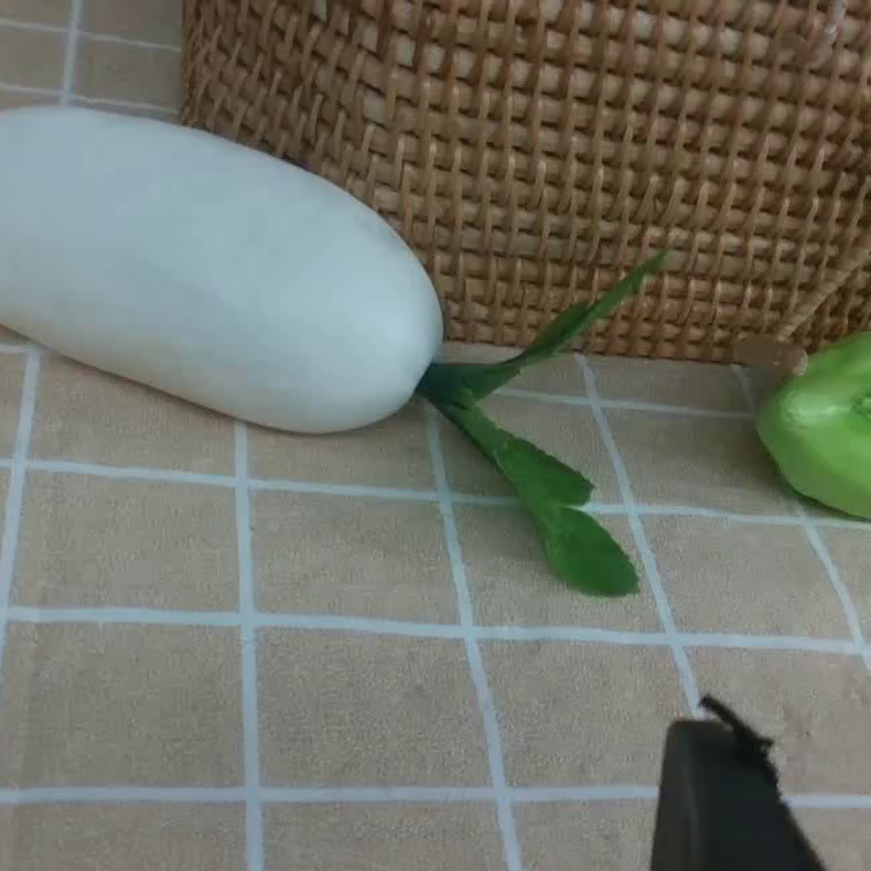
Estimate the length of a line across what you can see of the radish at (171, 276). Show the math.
Actual span: about 6.3 cm
Opposite edges: (134, 381), (222, 139)
Span in pixels = sqrt((222 - 134)^2 + (381 - 139)^2) = 258 px
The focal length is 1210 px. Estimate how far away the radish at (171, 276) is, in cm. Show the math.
Depth = focal length * actual span / span in pixels = 1210 * 6.3 / 258 = 29.5 cm
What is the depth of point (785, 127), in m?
0.29
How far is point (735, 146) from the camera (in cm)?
29.6
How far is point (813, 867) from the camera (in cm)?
8.7
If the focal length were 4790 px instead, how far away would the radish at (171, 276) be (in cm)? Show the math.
Depth = focal length * actual span / span in pixels = 4790 * 6.3 / 258 = 117.0 cm
